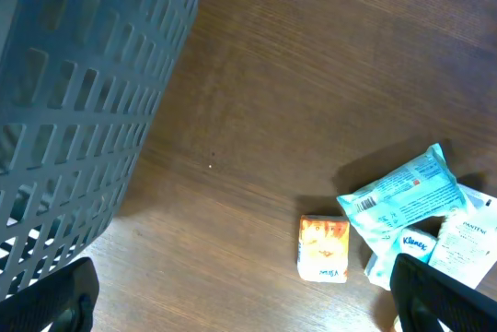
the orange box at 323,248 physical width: 6 cm
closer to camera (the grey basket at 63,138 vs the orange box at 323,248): the grey basket
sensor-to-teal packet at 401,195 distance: 32 cm
